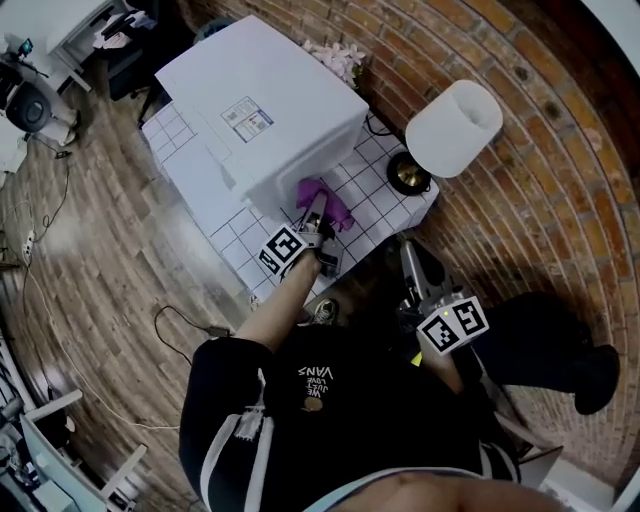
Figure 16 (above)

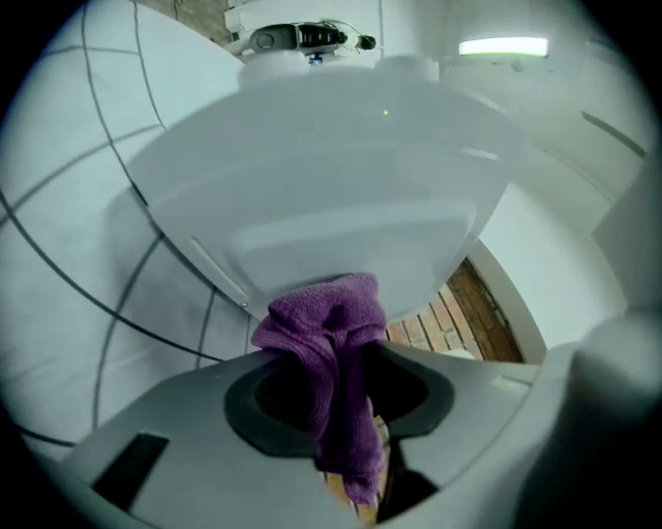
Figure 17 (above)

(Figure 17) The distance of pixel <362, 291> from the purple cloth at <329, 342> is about 4 cm.
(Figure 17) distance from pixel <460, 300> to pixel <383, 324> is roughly 58 cm
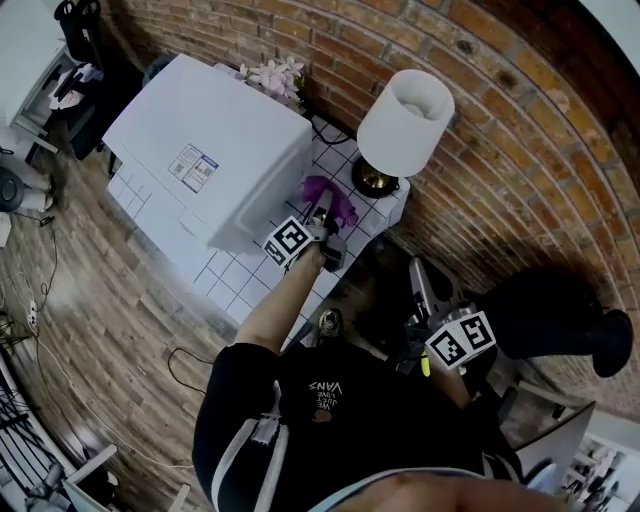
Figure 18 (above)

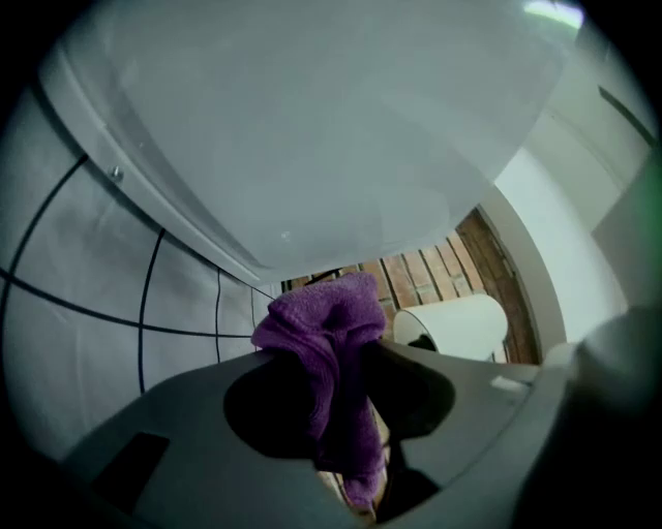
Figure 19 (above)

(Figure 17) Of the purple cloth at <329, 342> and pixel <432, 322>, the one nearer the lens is the purple cloth at <329, 342>.
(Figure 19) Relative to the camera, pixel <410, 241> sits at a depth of 17 cm.
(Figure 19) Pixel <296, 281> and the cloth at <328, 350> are 31 cm apart.
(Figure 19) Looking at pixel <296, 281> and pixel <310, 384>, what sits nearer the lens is pixel <310, 384>.
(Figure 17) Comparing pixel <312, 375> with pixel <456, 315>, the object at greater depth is pixel <456, 315>.
